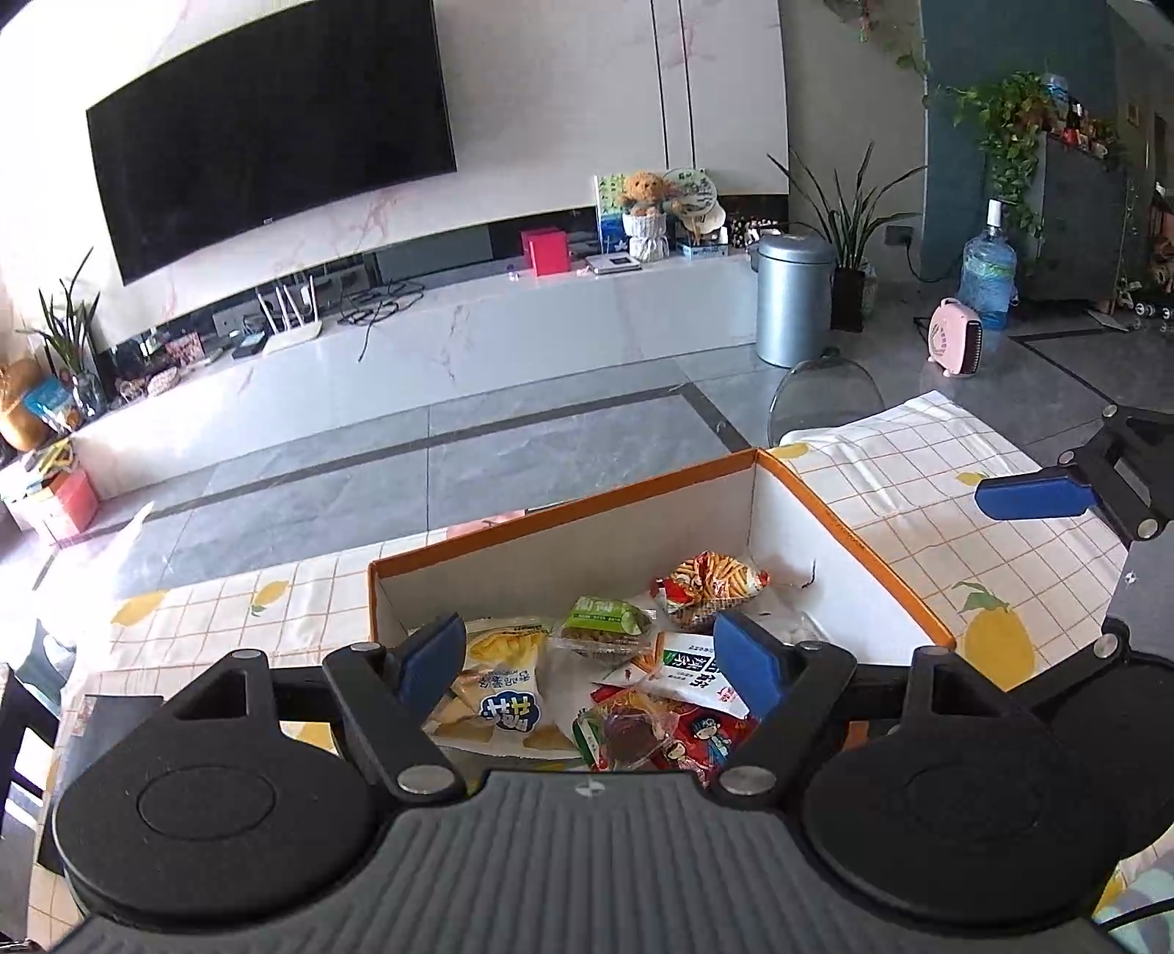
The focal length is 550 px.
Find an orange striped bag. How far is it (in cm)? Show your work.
Pixel: (716, 580)
Edge pixels: (665, 605), (749, 564)
Apparent span = √((749 - 665)² + (605 - 564)²) = 93 px
Actual span ≈ 6.4 cm
Distance from the camera = focal length × actual span / apparent span = 550 × 6.4 / 93 = 37.8 cm
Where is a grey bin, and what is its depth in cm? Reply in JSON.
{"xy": [793, 298], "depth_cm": 147.4}
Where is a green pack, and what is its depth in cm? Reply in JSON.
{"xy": [606, 621], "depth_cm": 35.5}
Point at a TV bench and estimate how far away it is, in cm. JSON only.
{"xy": [441, 346], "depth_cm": 151.4}
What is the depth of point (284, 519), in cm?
124.5
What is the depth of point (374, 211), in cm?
143.9
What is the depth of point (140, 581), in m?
1.090
